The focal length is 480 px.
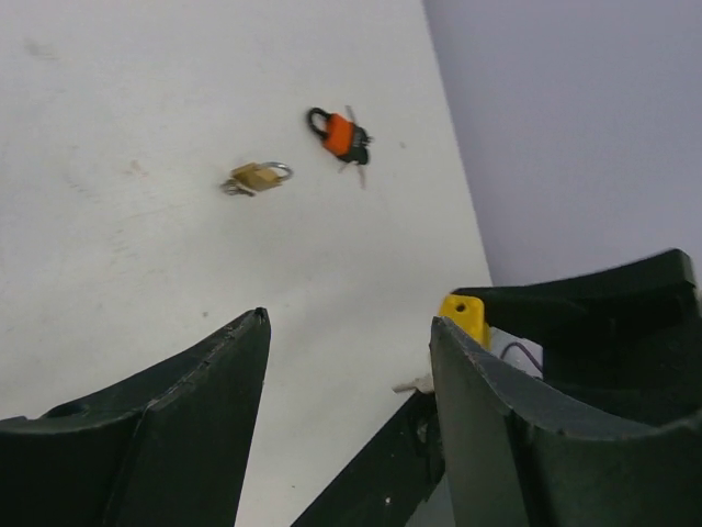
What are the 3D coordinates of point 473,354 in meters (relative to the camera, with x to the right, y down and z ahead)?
(0.027, 0.020, 0.105)

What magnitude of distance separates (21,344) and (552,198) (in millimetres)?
767

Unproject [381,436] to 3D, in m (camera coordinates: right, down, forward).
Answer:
(0.037, 0.208, 0.567)

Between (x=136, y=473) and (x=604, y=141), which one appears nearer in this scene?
(x=136, y=473)

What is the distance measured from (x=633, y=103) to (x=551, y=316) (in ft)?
1.96

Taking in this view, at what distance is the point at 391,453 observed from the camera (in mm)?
576

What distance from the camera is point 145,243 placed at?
375mm

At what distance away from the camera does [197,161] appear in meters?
0.42

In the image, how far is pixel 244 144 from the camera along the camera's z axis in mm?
460

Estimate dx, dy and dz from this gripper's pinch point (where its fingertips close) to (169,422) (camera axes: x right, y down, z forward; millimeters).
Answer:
(-29, 8, -70)

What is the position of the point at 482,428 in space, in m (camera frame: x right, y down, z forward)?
(0.023, 0.029, 0.081)

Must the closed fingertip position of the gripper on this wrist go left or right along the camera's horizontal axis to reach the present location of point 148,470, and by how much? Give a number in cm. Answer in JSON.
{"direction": "left", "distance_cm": 3.0}

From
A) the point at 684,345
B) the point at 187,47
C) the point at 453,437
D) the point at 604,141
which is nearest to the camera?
the point at 453,437

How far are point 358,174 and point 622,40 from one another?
453 mm

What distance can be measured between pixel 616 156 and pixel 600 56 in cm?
15.2

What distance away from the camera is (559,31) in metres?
0.72

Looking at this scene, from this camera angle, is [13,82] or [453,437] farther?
[13,82]

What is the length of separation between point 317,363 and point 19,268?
28.3 centimetres

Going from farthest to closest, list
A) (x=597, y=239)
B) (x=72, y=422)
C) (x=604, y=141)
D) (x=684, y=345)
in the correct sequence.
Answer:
(x=597, y=239), (x=604, y=141), (x=684, y=345), (x=72, y=422)

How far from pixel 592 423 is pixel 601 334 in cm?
22.2

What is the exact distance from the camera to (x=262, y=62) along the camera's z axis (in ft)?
1.61

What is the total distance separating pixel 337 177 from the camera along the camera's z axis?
1.849ft

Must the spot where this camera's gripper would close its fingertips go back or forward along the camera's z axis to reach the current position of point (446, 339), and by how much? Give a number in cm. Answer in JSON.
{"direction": "back", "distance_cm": 2.9}

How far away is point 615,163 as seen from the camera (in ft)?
2.41

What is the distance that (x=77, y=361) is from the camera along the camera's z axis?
1.072 feet

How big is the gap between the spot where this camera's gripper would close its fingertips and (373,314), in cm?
43.9

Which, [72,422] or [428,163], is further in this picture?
[428,163]
